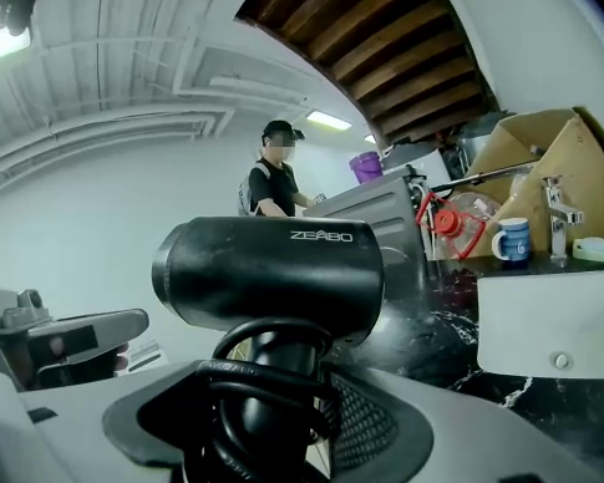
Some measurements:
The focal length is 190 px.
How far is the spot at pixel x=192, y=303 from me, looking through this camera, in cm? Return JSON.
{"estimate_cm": 8.8}
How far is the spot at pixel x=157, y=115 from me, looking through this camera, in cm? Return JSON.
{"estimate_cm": 130.1}
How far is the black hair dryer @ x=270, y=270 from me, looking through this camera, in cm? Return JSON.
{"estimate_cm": 9.4}
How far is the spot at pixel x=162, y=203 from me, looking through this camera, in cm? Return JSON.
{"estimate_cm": 151.8}
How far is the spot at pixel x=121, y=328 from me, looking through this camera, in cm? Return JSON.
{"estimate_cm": 9.8}
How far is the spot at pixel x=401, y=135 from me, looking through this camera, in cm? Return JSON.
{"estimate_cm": 203.0}
